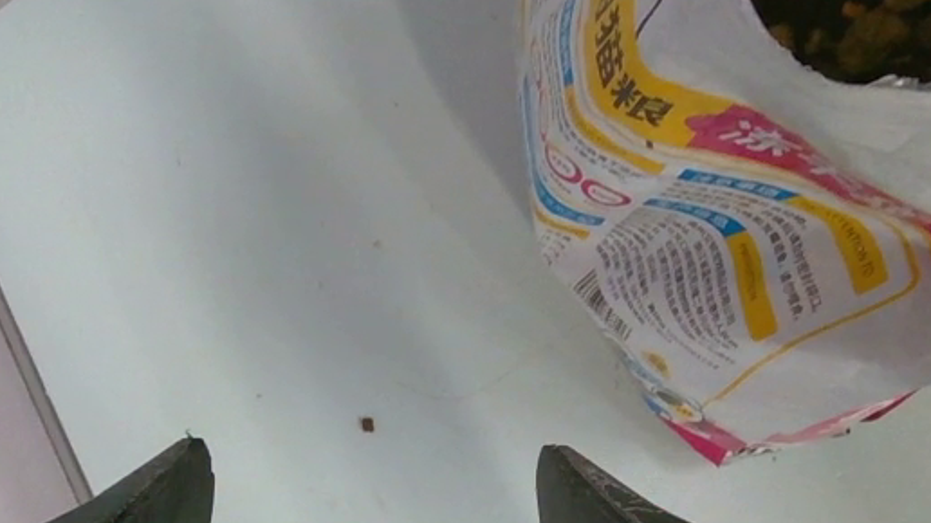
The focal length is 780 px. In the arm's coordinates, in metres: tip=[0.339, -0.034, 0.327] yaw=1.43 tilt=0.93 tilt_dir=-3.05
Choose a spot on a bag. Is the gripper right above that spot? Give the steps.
Bag: at (827, 244)
Spot straight below the gripper: (533, 403)
Offset right in the picture ~ 0.107 m
Offset up in the picture ~ 0.055 m
Picture right, in the arm's axes = (cos(yaw), sin(yaw)) = (cos(1.43), sin(1.43)) = (0.140, 0.990)
Picture up, in the arm's axes = (-sin(yaw), cos(yaw)) = (-0.990, 0.140)
Move = offset right * picture right + offset up * picture up = 0.107 * (0.140, 0.990) + 0.055 * (-0.990, 0.140) = (-0.039, 0.114) m
Goal = tip + move = (0.339, -0.034) + (-0.039, 0.114) = (0.300, 0.080) m
Length of the move = sqrt((-0.039)**2 + 0.114**2) = 0.120 m
Lined up (within 0.02 m)? 0.120 >= 0.02, so no
